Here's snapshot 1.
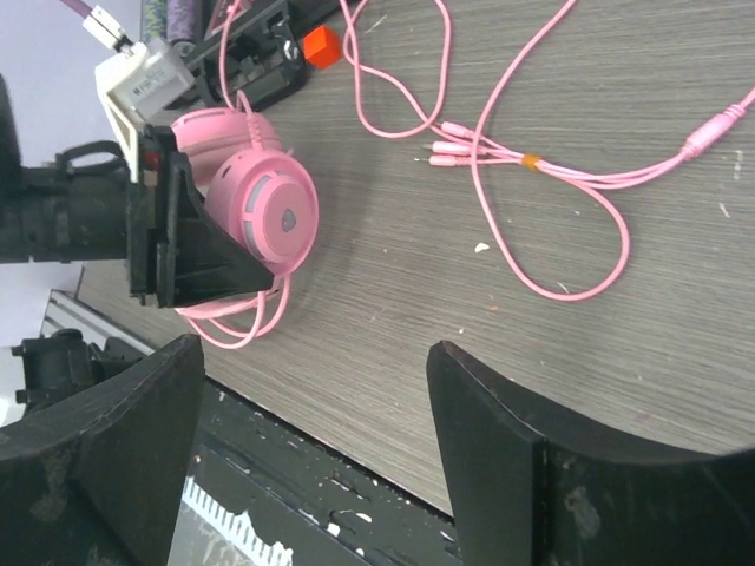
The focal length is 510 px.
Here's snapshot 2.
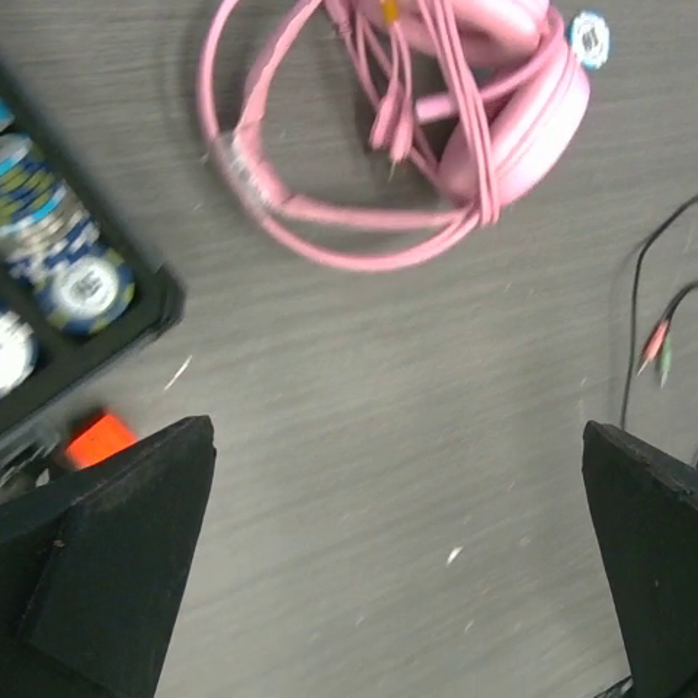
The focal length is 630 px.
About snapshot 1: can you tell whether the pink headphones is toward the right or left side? left
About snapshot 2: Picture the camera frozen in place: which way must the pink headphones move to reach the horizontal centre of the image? left
